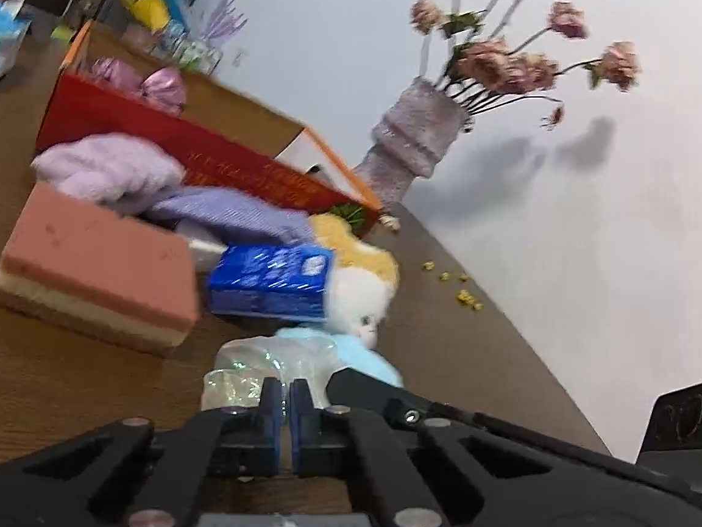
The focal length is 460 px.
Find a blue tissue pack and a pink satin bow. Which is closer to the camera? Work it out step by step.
Blue tissue pack: pixel (273, 281), depth ≈ 27.5 cm
Pink satin bow: pixel (161, 88), depth ≈ 46.4 cm
Compare the depths: 27.5 < 46.4
Closer: blue tissue pack
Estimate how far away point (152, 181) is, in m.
0.282
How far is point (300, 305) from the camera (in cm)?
27.0
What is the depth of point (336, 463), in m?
0.095
